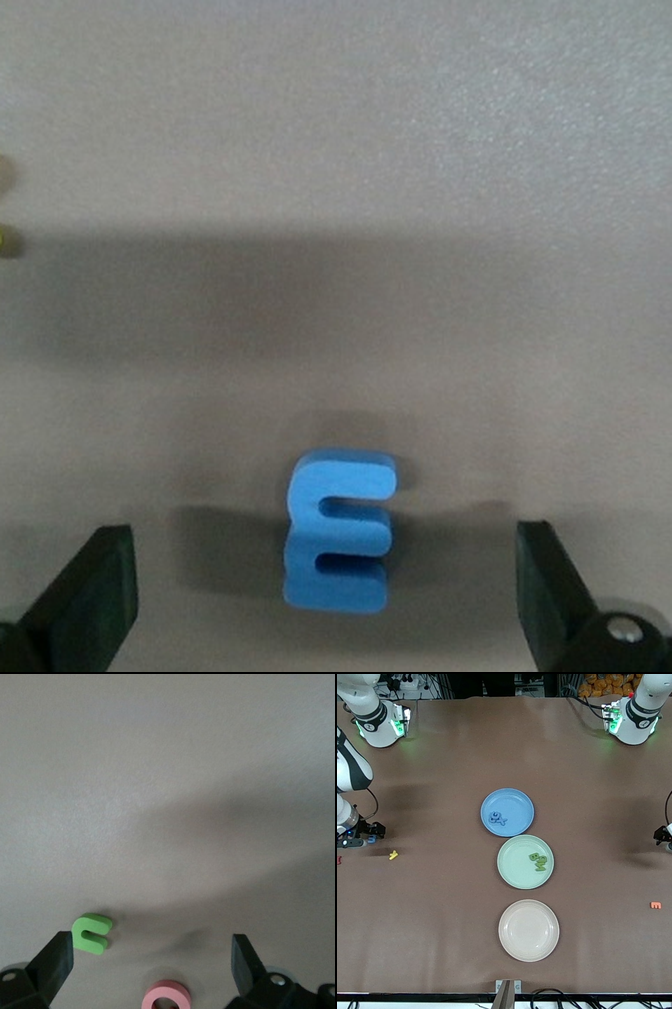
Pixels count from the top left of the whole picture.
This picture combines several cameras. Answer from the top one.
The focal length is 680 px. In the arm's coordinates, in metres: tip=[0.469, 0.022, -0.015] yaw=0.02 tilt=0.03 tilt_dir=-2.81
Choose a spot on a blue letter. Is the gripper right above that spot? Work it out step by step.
Blue letter: pixel (338, 533)
Going straight down, the gripper lands at: (326, 537)
Gap right in the picture ~ 0.004 m
Gap up in the picture ~ 0.008 m
Picture right, in the arm's axes = (cos(yaw), sin(yaw)) = (cos(0.02), sin(0.02)) = (1.000, 0.020)
Picture up, in the arm's axes = (-sin(yaw), cos(yaw)) = (-0.020, 1.000)
Move = gap right * picture right + gap up * picture up = 0.004 * (1.000, 0.020) + 0.008 * (-0.020, 1.000) = (0.004, 0.008) m
Goal = tip + move = (0.469, 0.022) + (0.004, 0.008) = (0.473, 0.030) m
Distance to move = sqrt(0.004**2 + 0.008**2) = 0.009 m
Lined up (within 0.02 m)? 0.009 < 0.02, so yes
